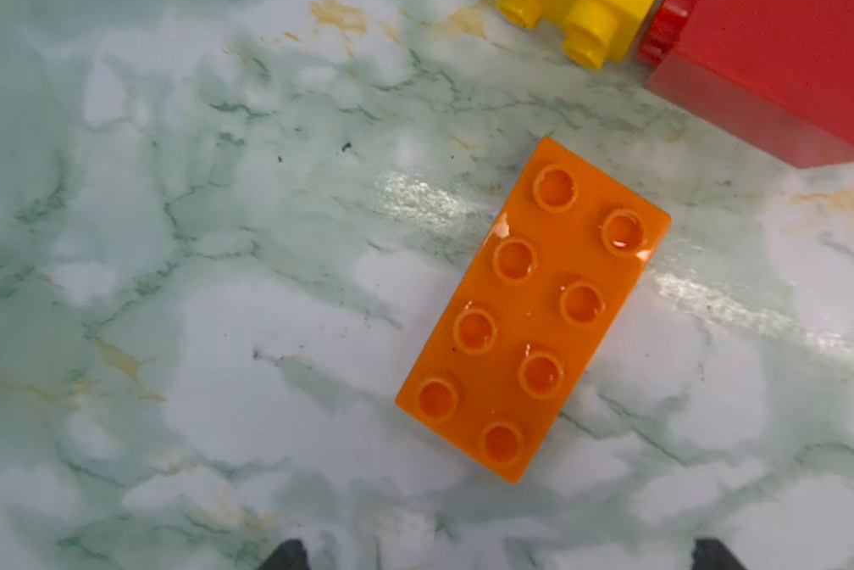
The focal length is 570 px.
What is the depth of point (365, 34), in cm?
13.2
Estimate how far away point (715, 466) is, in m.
0.131
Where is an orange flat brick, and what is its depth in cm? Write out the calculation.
Position in the image: (531, 307)
Endpoints: (452, 444), (610, 176)
Size in the image = sqrt((610 - 452)^2 + (444 - 176)^2) = 311 px
Physical size ≈ 6.4 cm
Depth = focal length * physical size / size in the image = 570 * 6.4 / 311 = 11.7 cm
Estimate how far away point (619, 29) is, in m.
0.105
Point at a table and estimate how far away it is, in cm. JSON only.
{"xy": [0, 212], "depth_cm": 14.3}
